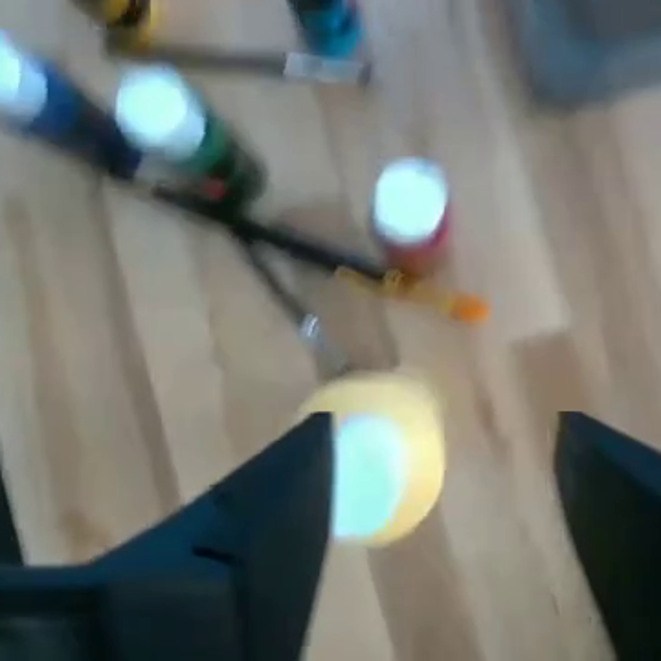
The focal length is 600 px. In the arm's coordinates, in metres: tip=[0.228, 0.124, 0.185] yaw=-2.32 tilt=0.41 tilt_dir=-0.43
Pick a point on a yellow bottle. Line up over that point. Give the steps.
Yellow bottle: at (375, 472)
Going straight down, the gripper lands at: (472, 378)
Error right in the image ≈ -0.021 m
Error up in the image ≈ -0.016 m
Image right, in the arm's axes = (cos(yaw), sin(yaw)) = (cos(-2.32), sin(-2.32)) = (-0.681, -0.732)
Image up, in the arm's axes = (-sin(yaw), cos(yaw)) = (0.732, -0.681)
Move = error right × image right + error up × image up = -0.021 × (-0.681, -0.732) + (-0.016) × (0.732, -0.681) = (0.003, 0.026) m
Goal = tip + move = (0.228, 0.124) + (0.003, 0.026) = (0.231, 0.150) m
Length of the move = √(0.003² + 0.026²) = 0.026 m
Lined up already (within 0.02 m)? 0.026 ≥ 0.02, so no
